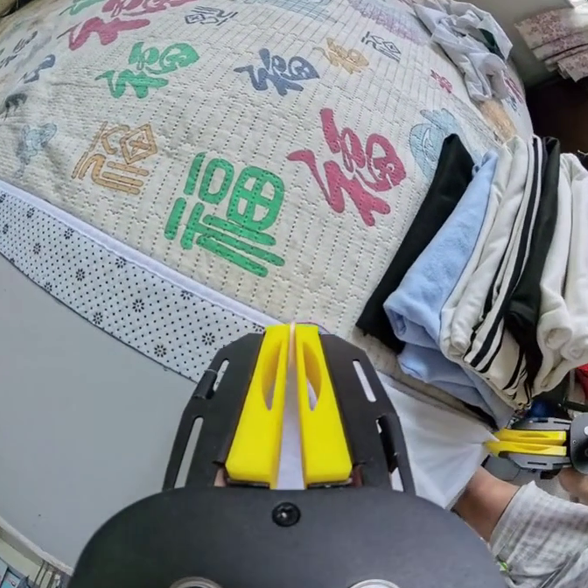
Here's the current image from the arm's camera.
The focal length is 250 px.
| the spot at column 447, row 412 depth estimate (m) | 0.38 |
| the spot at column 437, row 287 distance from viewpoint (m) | 0.27 |
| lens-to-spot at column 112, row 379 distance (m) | 0.24 |
